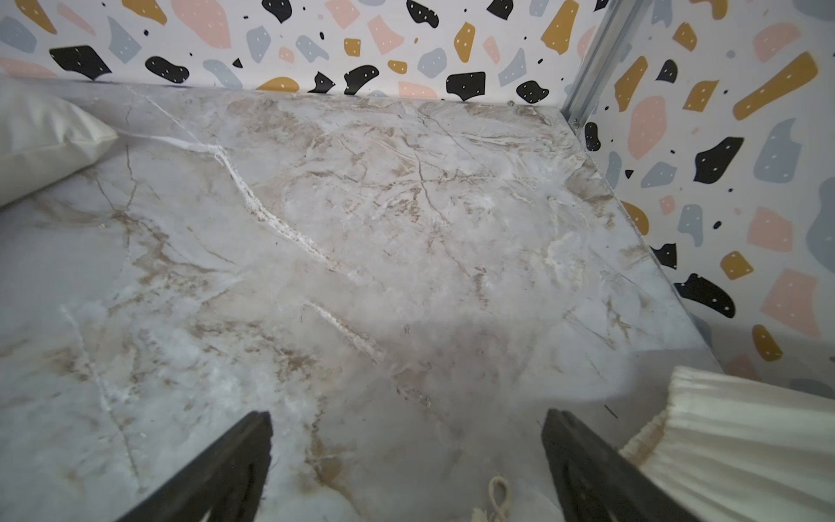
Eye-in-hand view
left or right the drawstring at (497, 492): right
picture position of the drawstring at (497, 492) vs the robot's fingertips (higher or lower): lower
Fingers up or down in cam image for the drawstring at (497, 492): down
